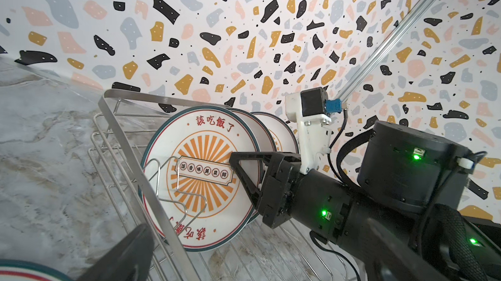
Q: For a straight-on approach to the dish rack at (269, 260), what lateral and vertical repositioning does the gripper need first? Use cm.
A: right: 2.8 cm; down: 31.9 cm
Q: hand lined up w/ the plate at (205, 132) to within 4 cm?
A: no
Q: Moving forward 37 cm along where it's aimed, does the hand stay short of the dish rack?
A: no
Q: By how much should the gripper move forward to bring its tips level with the plate at (205, 132)? Use cm.
A: 21.5 cm
